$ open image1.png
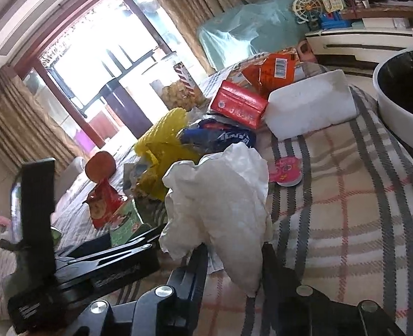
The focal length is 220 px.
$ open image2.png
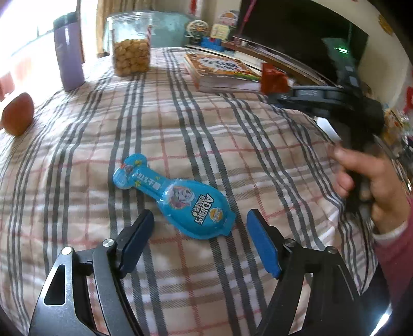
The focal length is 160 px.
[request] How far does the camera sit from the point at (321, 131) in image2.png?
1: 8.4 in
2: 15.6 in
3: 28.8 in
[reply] 1
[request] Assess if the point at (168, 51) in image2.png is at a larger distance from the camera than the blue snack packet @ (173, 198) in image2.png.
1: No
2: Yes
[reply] 2
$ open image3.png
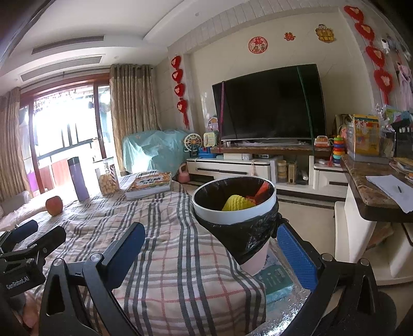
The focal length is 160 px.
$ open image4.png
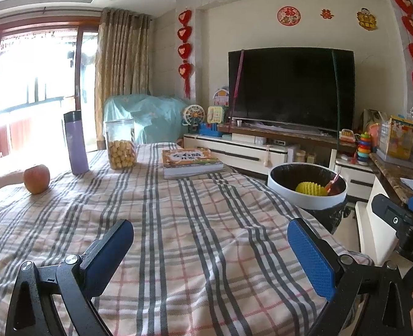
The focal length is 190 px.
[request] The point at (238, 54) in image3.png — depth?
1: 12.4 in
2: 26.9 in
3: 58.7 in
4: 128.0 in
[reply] 3
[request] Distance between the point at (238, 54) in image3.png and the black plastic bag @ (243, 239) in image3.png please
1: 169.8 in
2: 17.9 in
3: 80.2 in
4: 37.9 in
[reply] 3
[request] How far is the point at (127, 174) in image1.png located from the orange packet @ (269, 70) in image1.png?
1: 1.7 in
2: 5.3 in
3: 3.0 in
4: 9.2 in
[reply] 4
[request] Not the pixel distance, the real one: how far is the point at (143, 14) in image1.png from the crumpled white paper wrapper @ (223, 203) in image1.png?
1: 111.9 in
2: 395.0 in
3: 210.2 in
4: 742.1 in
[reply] 1
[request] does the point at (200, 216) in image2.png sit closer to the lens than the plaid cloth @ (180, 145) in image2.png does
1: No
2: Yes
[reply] 2
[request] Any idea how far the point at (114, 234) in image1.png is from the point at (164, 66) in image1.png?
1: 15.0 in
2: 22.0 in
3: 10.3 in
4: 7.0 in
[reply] 1
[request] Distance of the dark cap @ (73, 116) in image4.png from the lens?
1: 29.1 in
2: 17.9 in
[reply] 2
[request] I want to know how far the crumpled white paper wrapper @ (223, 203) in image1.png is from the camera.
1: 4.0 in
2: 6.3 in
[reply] 1
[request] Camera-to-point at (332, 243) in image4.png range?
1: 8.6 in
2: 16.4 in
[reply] 1
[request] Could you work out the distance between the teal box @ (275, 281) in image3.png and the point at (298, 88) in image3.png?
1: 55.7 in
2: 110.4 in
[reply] 1
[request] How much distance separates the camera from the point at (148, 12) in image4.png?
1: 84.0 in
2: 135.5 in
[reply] 1
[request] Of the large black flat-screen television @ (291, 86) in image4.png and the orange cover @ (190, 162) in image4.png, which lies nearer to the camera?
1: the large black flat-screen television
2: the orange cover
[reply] 2
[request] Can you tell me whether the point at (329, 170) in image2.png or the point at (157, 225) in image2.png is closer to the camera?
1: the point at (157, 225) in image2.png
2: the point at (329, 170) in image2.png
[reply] 1
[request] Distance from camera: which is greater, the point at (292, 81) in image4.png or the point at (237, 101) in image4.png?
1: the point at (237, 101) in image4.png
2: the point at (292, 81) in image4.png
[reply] 1
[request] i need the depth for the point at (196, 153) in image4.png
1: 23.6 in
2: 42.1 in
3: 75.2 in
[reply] 1
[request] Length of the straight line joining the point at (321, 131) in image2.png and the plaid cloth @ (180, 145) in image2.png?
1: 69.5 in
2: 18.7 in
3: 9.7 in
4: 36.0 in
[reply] 3
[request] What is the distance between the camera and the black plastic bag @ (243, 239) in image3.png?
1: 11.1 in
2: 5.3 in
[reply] 1
